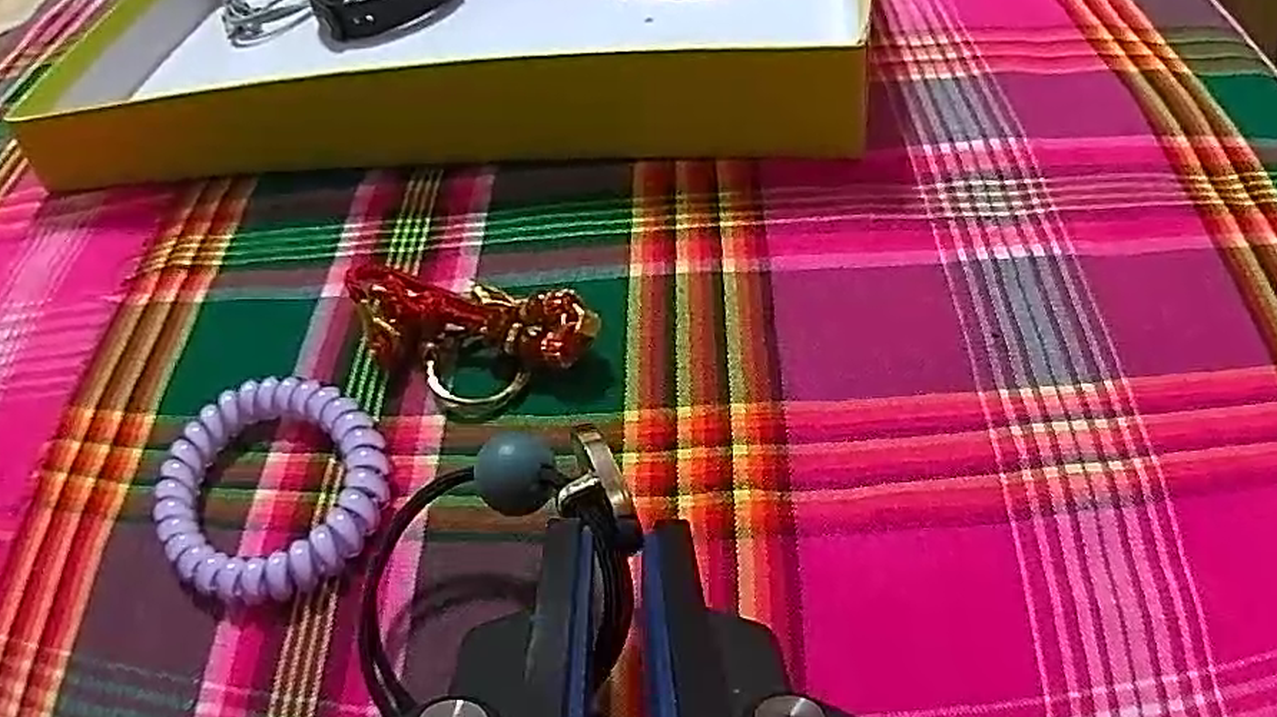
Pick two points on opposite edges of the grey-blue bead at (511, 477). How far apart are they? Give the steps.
True size ≈ 1.3 cm
Edges: (486, 503), (547, 442)
Size in the image = √((547 - 486)² + (503 - 442)²) = 86 px
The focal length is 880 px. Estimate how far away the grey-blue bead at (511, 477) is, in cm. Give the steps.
Depth = focal length × true size / size in the image = 880 × 1.3 / 86 = 13.3 cm
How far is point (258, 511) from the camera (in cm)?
16.9
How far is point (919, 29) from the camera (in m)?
0.25
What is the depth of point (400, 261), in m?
0.21
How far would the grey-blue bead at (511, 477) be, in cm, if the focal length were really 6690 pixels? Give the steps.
Depth = focal length × true size / size in the image = 6690 × 1.3 / 86 = 101.1 cm
